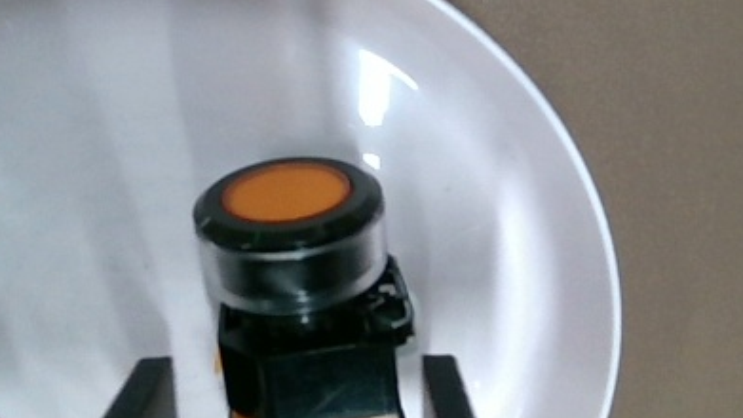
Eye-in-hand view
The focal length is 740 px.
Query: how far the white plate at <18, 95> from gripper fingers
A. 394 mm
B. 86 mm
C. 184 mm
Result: B
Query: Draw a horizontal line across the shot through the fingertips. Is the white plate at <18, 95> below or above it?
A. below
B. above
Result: B
